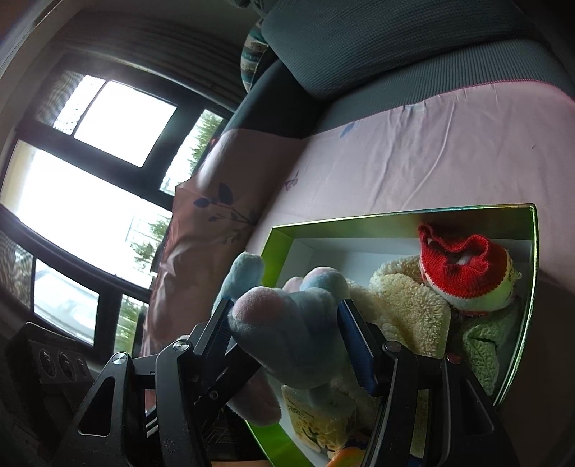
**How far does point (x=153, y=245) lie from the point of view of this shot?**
approx. 1.203 m

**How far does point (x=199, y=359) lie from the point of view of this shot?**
approx. 0.072 m

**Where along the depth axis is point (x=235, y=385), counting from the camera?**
approx. 0.092 m

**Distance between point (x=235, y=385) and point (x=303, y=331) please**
approx. 0.044 m

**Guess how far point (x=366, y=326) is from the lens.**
approx. 0.086 m

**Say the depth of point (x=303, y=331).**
approx. 0.098 m

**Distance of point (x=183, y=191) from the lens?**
approx. 0.563 m

